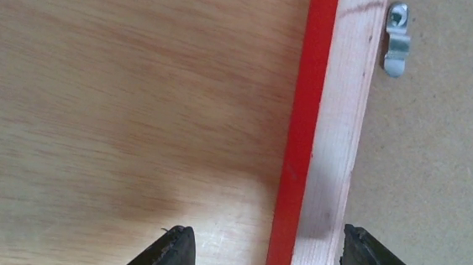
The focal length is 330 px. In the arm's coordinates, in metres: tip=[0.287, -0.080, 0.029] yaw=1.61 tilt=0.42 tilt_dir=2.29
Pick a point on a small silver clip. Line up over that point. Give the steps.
Small silver clip: pixel (398, 18)
Where the gripper would land: (247, 212)
Gap right in the image ≈ 0.049 m
Gap up in the image ≈ 0.067 m
Image right, in the arm's axes = (cos(yaw), sin(yaw)) = (cos(1.61), sin(1.61)) = (-0.039, 0.999)
Image up, in the arm's axes = (-sin(yaw), cos(yaw)) = (-0.999, -0.039)
Move = gap right * image right + gap up * image up = 0.049 * (-0.039, 0.999) + 0.067 * (-0.999, -0.039) = (-0.069, 0.046) m
New position = tip + move = (0.287, -0.080) + (-0.069, 0.046) = (0.218, -0.034) m
Distance to move = sqrt((-0.069)^2 + 0.046^2) = 0.083 m
Lined up already (within 0.02 m)? 0.083 >= 0.02, so no
